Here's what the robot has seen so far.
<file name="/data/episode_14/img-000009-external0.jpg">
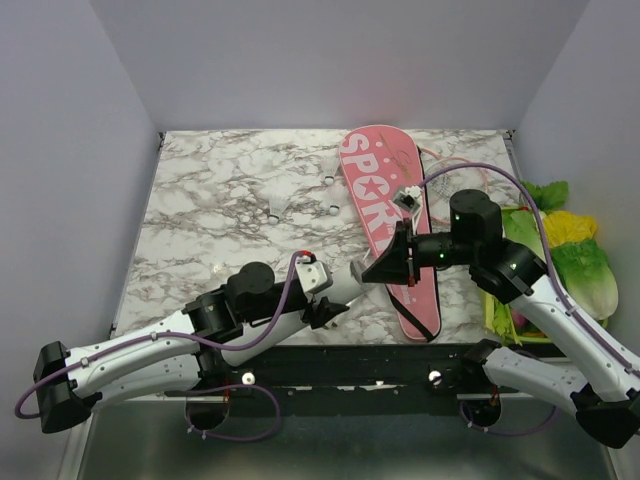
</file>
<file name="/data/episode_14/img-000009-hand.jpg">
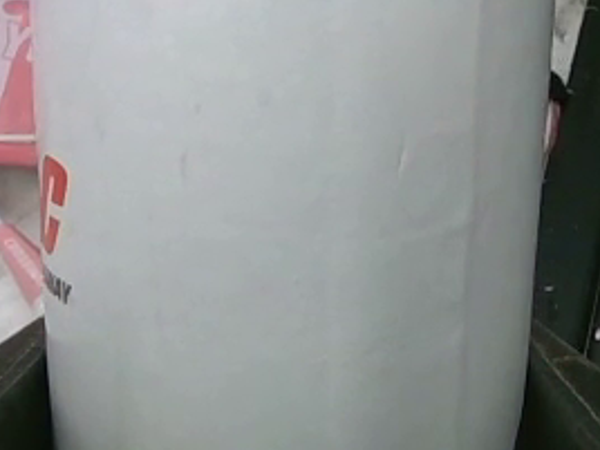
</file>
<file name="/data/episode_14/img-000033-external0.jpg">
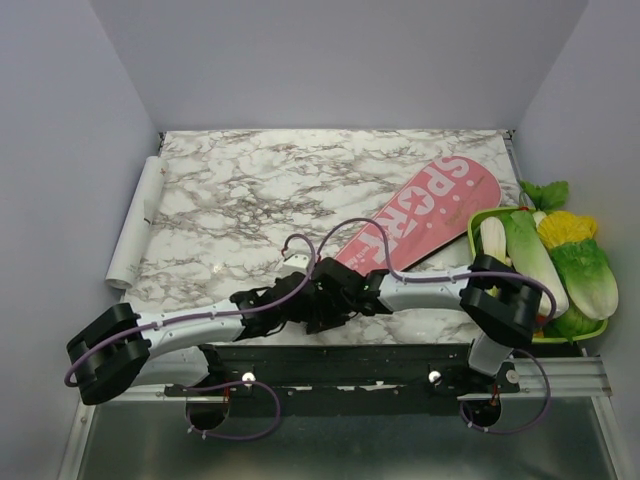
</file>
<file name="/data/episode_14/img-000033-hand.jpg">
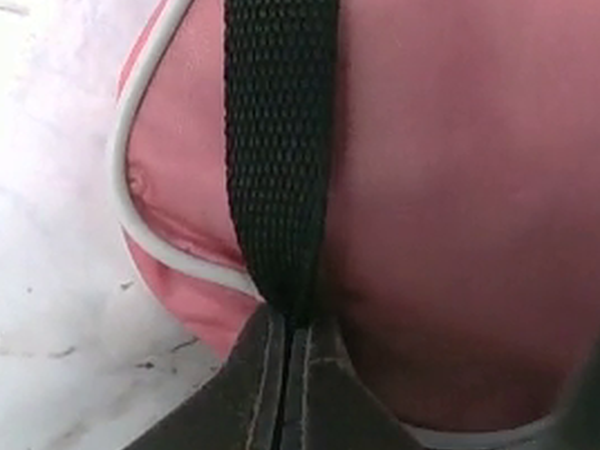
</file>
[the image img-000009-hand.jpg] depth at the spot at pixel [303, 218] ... 8.4 centimeters
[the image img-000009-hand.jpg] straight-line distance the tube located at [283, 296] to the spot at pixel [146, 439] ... 2.3 centimeters
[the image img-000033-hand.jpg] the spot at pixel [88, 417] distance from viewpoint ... 16.6 centimeters
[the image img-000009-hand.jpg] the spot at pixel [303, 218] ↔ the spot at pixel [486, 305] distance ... 2.5 centimeters
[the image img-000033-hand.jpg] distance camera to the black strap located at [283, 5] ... 14.0 centimeters
